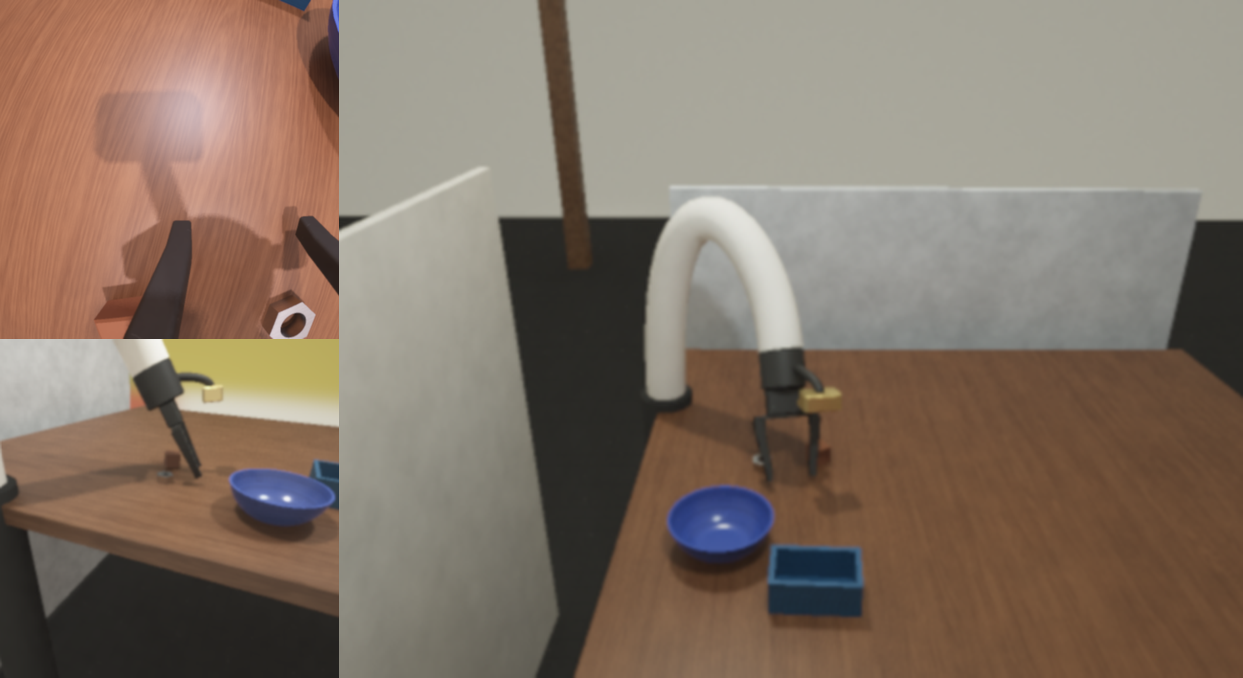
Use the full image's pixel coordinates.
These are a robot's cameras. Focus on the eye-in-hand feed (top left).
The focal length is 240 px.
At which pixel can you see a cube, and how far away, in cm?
(116, 317), 8.9 cm

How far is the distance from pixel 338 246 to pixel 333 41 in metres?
0.114

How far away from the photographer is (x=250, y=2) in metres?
0.145

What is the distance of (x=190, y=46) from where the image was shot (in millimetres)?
138

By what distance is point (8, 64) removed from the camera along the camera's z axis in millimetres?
141

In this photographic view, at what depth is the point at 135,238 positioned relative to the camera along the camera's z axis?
120 mm

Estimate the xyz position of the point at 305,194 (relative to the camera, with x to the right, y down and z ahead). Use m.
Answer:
(0.079, 0.015, 0.122)

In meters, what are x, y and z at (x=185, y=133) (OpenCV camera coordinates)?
(0.009, -0.020, 0.129)

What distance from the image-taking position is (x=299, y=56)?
137mm

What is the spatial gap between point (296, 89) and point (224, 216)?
0.312 ft

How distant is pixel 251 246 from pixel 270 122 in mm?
72

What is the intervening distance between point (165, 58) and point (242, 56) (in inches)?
1.98

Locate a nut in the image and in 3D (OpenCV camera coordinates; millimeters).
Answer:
(281, 312), at (58, 76, 99)

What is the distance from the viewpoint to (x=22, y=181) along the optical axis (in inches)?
4.98

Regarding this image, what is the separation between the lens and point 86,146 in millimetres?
129

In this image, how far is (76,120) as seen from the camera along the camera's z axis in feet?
0.431
